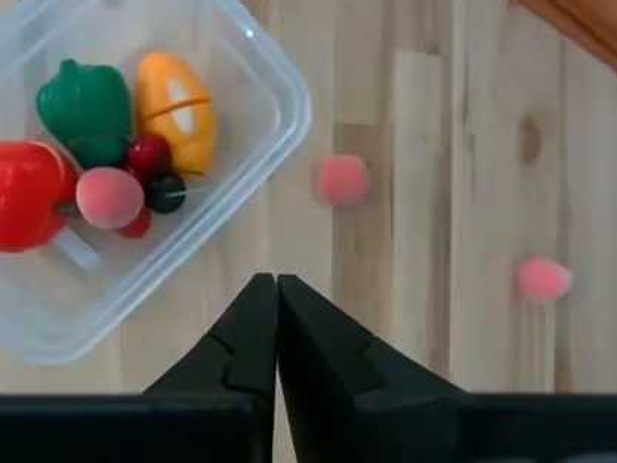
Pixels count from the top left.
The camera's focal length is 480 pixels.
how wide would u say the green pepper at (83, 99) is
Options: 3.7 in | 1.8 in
1.8 in

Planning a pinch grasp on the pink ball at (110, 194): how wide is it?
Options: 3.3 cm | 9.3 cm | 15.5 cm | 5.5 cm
3.3 cm

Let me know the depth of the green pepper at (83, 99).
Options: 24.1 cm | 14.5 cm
24.1 cm

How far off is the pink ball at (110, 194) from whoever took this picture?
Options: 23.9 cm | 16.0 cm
23.9 cm

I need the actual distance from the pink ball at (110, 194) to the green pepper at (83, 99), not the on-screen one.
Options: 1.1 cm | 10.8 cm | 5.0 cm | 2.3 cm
5.0 cm

